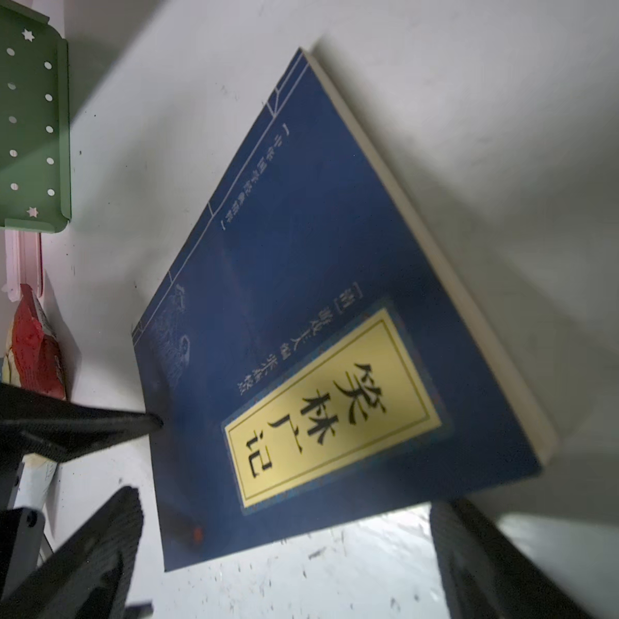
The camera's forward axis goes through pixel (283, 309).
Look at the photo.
### Can you work out the 3D position of the blue book relative to the camera? Please use x right, y up, z backward and give the numbers in inches.
0.6, -1.0, -4.2

